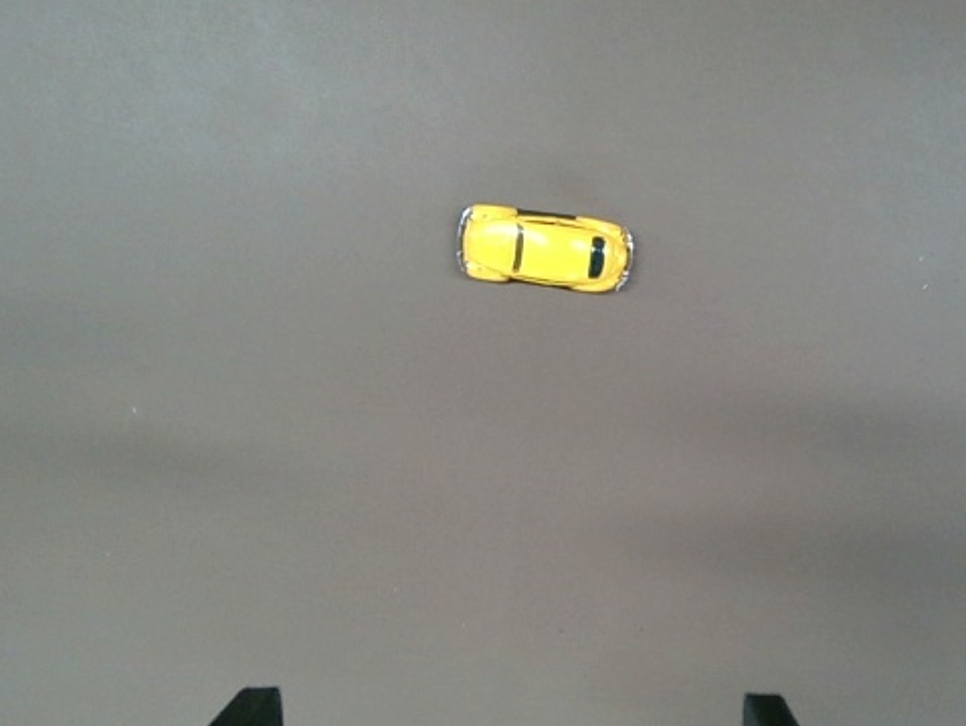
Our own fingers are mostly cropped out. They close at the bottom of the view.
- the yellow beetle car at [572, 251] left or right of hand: Right.
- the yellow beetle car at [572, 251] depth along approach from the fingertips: 340 mm.
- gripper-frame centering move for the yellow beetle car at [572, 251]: Right 15 mm, then up 129 mm.
